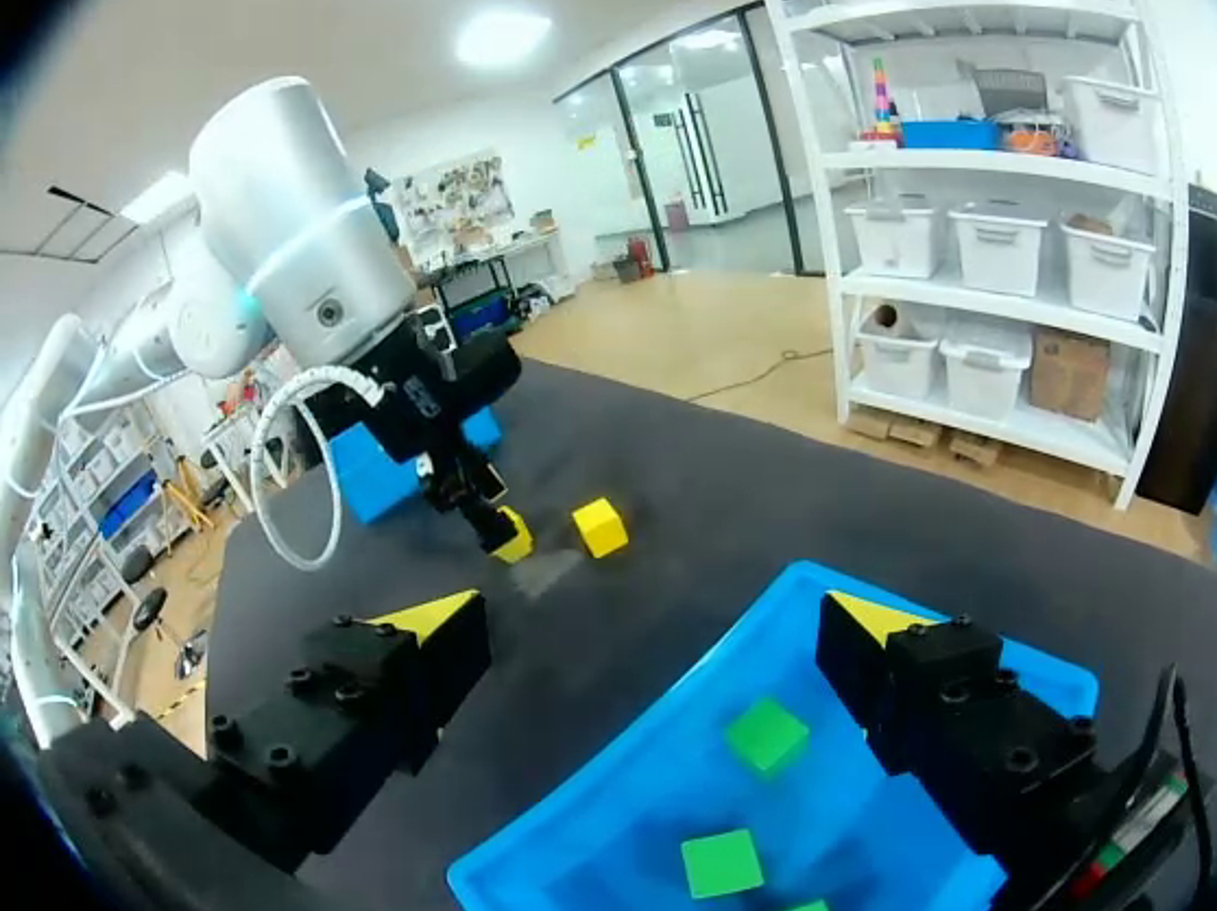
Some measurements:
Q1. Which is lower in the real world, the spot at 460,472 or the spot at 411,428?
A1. It's the spot at 460,472.

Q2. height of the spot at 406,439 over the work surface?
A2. Its height is 15.0 centimeters.

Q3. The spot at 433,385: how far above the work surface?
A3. Its height is 17.5 centimeters.

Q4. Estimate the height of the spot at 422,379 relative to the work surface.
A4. It's 18.2 centimeters up.

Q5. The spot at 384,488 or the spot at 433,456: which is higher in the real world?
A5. It's the spot at 433,456.

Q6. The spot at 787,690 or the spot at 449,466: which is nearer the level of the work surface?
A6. It's the spot at 787,690.

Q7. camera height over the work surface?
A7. The camera is at 25.1 centimeters.

